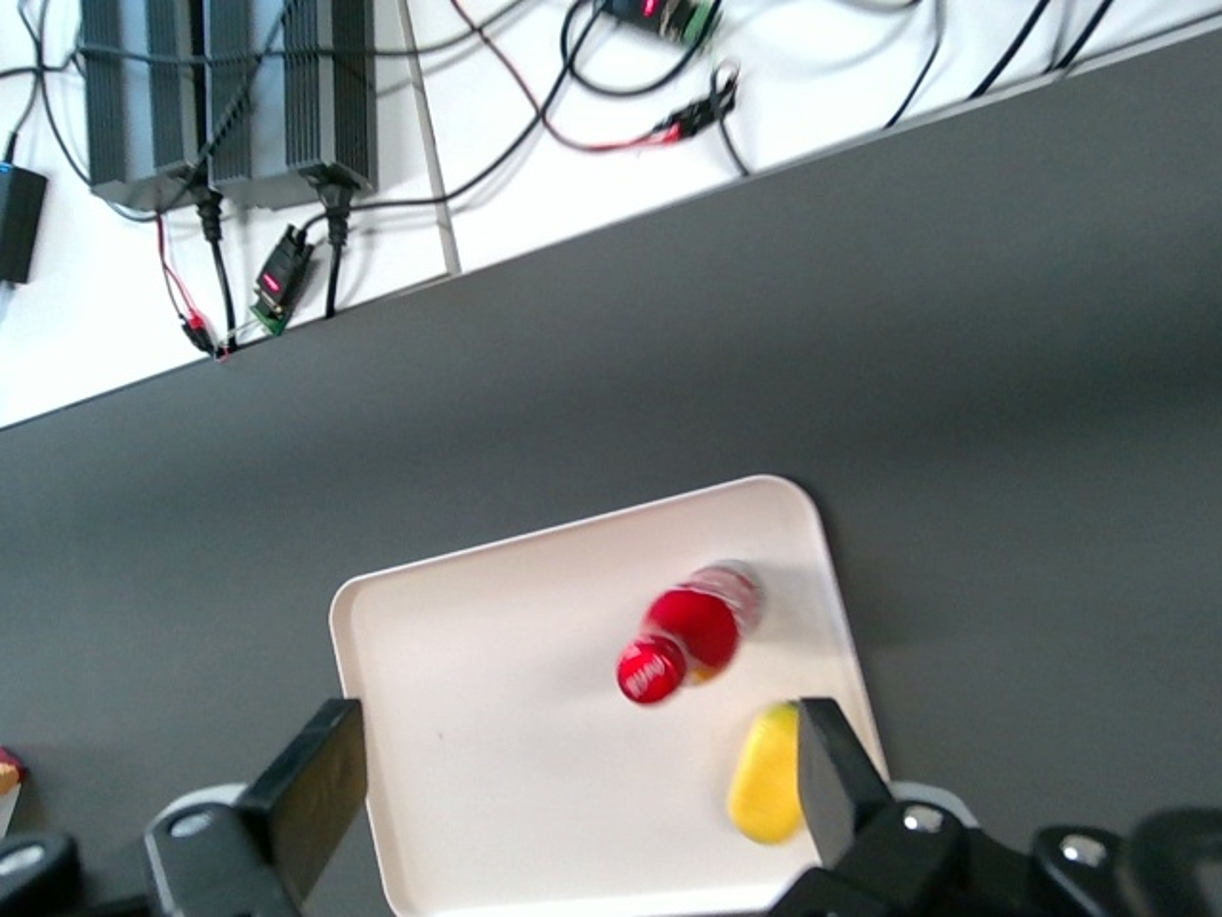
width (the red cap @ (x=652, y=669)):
3.4 cm
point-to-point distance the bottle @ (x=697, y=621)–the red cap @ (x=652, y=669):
4.1 cm
